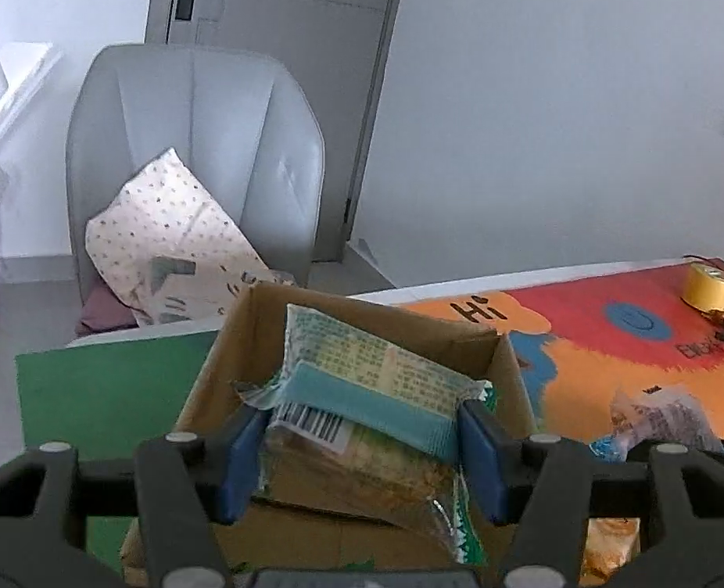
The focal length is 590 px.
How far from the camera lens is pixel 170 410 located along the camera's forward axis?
0.367 meters

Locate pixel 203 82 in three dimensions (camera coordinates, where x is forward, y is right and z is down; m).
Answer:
(0.997, -0.293, -0.388)

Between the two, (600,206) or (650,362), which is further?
(600,206)

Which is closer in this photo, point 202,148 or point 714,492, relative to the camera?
point 714,492

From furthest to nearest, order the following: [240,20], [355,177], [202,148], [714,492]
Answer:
1. [355,177]
2. [240,20]
3. [202,148]
4. [714,492]

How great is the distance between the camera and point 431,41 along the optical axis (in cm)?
182.1

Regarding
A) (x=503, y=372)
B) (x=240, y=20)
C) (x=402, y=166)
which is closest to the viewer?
(x=503, y=372)

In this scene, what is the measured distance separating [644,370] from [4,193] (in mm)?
1790

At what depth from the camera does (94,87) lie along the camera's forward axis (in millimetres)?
846

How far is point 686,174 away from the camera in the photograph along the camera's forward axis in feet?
3.672

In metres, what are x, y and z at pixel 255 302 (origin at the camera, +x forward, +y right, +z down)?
(0.331, -0.061, 0.005)

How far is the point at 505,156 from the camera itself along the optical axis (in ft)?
5.247

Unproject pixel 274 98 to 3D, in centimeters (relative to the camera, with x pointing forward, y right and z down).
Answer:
(103.2, -16.2, -36.3)

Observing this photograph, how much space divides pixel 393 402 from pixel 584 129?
1.395m

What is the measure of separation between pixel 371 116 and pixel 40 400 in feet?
6.446

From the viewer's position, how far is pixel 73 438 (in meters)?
0.321

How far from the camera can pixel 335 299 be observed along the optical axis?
1.099ft

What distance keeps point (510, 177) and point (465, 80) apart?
36.3 centimetres

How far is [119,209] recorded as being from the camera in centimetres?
87.6

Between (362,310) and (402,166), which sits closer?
(362,310)

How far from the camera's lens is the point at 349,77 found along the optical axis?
2.025 metres

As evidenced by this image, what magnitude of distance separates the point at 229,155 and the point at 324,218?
1.246m

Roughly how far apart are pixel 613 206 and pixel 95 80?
1.154 metres
